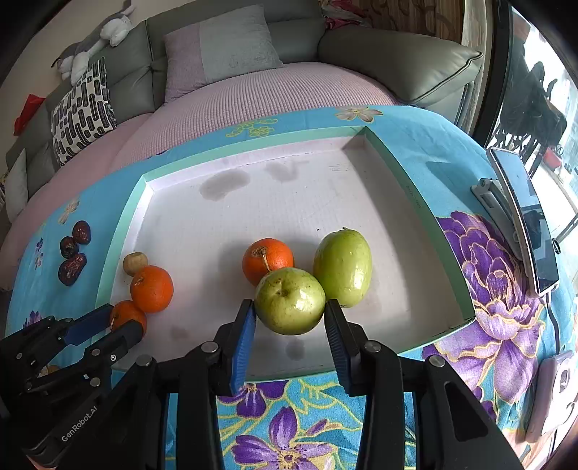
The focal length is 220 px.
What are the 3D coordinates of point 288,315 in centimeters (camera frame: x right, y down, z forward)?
(0.0, 3.2, 10.2)

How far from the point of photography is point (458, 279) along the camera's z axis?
120 mm

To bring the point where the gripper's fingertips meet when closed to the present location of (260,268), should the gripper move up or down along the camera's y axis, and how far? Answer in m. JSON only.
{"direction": "up", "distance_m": 0.024}

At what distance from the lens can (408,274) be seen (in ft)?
0.493

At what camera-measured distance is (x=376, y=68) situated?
390 millimetres

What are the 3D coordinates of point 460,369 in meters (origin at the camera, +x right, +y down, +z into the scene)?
(0.123, 0.086, 0.104)

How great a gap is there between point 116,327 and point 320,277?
0.159 metres

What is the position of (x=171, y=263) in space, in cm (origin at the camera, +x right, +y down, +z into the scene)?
(-10.8, 1.4, 18.5)

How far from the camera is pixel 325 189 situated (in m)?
0.208

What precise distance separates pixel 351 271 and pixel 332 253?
1.5 cm

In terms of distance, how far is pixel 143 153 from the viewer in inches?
14.37

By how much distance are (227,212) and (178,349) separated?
0.134 m

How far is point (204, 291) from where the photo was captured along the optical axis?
0.544ft

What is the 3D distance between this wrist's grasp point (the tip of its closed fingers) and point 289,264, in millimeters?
30

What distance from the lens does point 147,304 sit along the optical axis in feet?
0.458

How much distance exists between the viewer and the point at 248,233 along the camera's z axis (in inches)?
7.51

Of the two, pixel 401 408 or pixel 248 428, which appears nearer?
pixel 401 408

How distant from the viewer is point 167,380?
61mm

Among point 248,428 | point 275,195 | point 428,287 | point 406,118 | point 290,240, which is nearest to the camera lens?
point 248,428

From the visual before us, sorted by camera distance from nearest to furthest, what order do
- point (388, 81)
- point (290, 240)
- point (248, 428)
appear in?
point (248, 428), point (290, 240), point (388, 81)

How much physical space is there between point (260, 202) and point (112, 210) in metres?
0.247

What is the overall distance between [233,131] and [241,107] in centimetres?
11.5

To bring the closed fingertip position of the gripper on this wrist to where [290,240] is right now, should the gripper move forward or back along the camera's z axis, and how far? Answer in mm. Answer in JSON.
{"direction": "forward", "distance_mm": 52}

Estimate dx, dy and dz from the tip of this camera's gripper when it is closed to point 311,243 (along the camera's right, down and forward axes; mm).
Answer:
(18, -40, 47)

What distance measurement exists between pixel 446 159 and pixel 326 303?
0.848 ft

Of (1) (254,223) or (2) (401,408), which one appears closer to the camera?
(2) (401,408)

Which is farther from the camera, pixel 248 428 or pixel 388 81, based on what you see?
pixel 388 81
